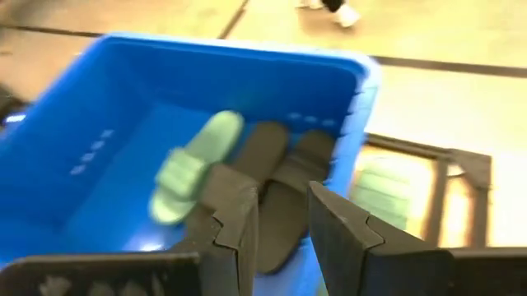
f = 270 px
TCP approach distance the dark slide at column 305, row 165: 30.7 centimetres
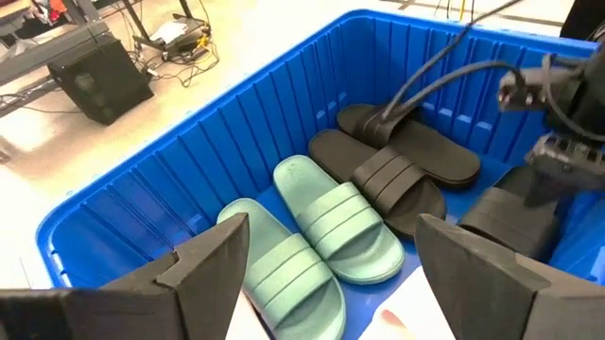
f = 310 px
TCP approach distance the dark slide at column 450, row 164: 35.8 centimetres
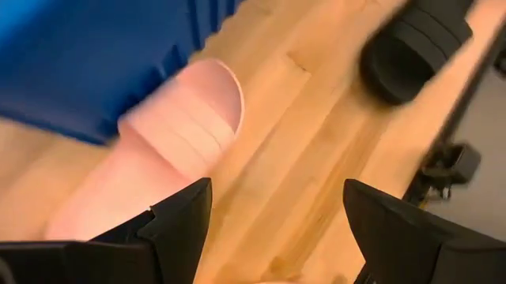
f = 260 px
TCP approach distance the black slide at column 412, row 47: 22.7 centimetres
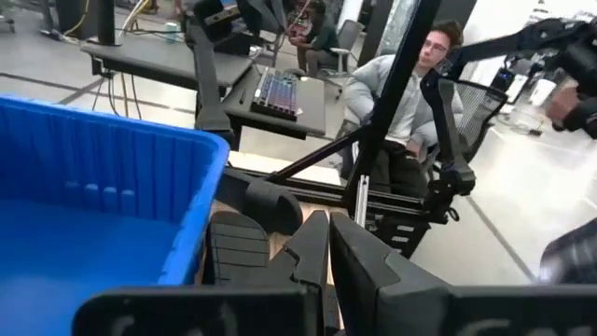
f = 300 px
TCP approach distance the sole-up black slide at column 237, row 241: 32.5 centimetres
